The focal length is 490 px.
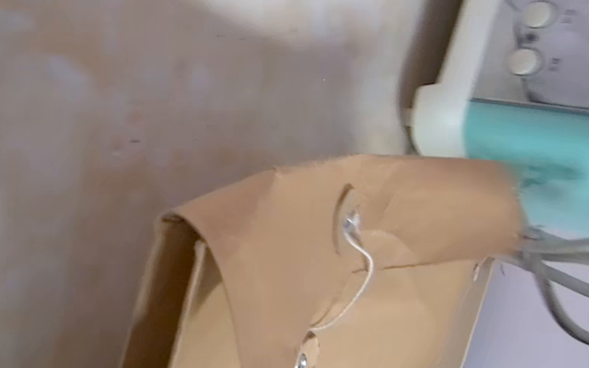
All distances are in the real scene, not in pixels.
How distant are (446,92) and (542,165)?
0.066 metres

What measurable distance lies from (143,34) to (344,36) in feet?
0.447

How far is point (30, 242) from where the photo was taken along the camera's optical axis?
0.366ft

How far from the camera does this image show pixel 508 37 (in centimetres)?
32.0

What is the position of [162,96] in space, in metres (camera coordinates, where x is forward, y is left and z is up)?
(0.144, 0.041, 0.025)

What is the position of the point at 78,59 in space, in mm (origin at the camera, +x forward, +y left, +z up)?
(114, 54, 30)

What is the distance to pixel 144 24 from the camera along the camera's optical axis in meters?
0.133

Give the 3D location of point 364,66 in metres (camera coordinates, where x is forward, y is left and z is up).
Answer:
(0.280, -0.033, 0.059)

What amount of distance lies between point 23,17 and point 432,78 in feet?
1.053

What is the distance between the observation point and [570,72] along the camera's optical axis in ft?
1.009

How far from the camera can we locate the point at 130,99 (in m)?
0.133

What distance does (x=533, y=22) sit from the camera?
31.7 centimetres

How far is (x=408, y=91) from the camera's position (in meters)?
0.347

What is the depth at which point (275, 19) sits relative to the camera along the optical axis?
195 millimetres

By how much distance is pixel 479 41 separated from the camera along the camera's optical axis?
0.320 meters
